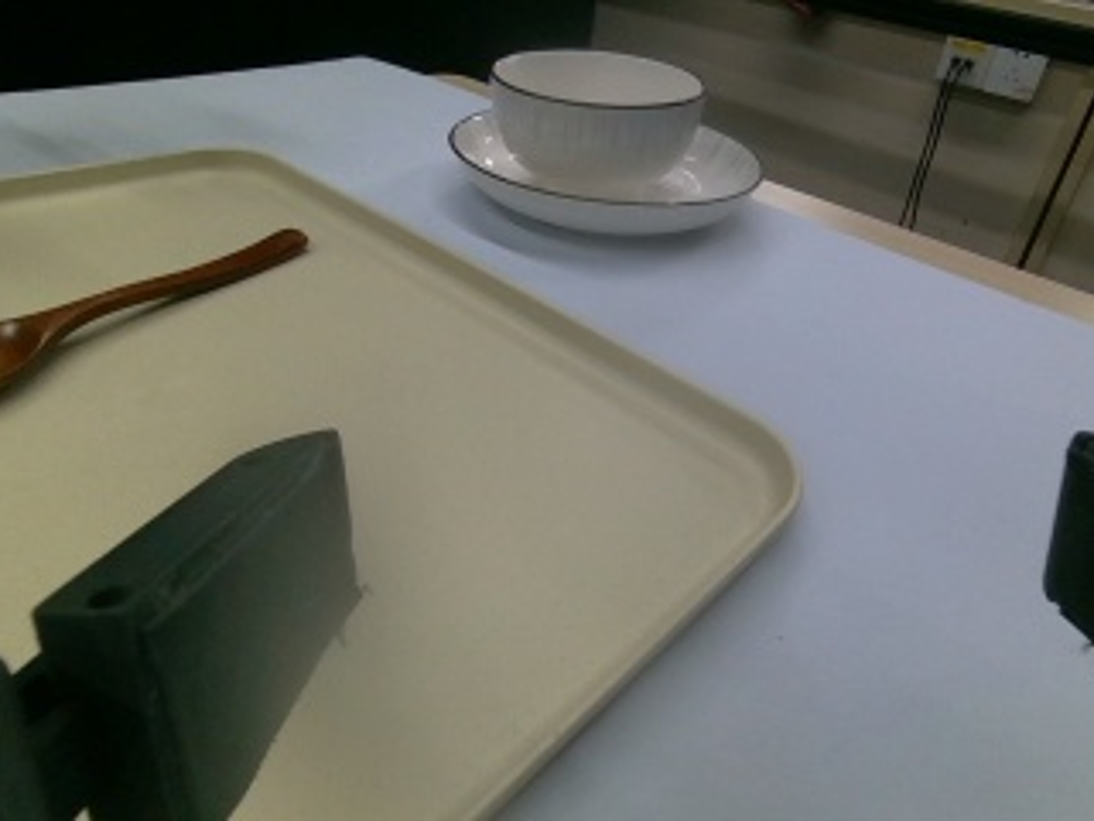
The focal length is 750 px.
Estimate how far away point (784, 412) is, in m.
0.286
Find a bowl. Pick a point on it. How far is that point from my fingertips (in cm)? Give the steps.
Where the fingertips would meet: pixel (690, 453), depth ≈ 11.2 cm
Bowl: pixel (593, 111), depth ≈ 35.2 cm
Ahead = object depth - fingertip depth = 35.2 - 11.2 = 24.0 cm
Right of the fingertips ≈ -2.7 cm
Down from the fingertips ≈ -14.8 cm
Straight-line distance = √(ahead² + right² + down²) = √(24.0² + (-2.7)² + (-14.8)²) = 28.3 cm
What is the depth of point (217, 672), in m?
0.064
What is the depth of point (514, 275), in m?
0.355
